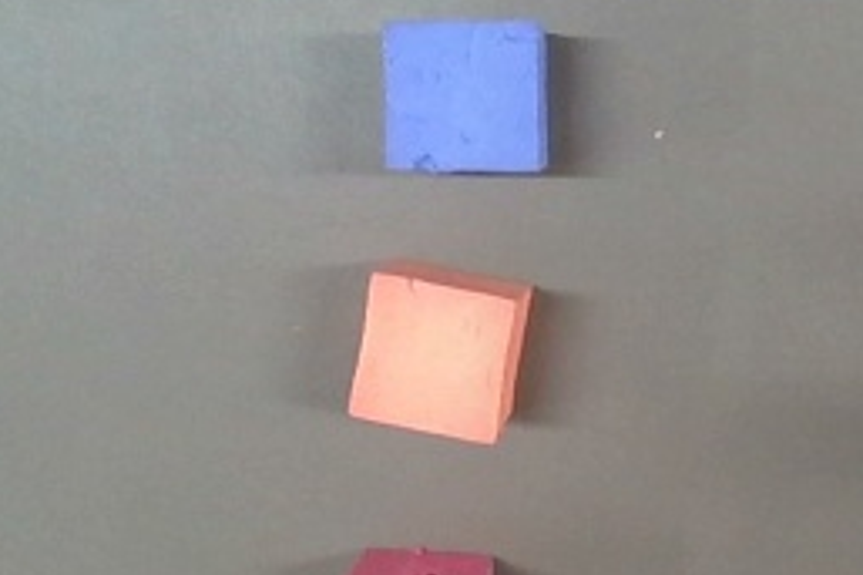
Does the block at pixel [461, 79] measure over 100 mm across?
no
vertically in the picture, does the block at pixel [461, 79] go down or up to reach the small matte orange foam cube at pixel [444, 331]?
down
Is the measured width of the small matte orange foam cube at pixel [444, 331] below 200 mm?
yes
